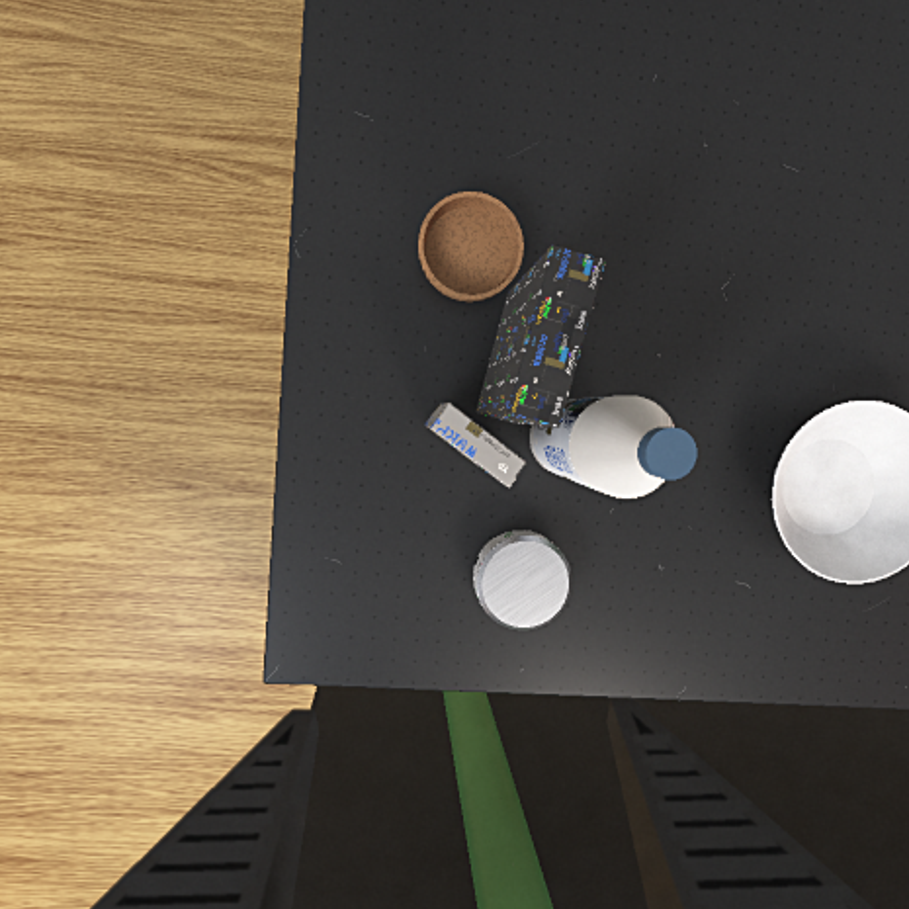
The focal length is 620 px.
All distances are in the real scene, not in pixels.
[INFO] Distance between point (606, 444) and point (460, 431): 11 cm
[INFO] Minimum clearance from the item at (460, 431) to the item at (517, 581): 6 cm
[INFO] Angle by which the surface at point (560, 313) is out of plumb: 90 degrees
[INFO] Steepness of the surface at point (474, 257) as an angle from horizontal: 0 degrees
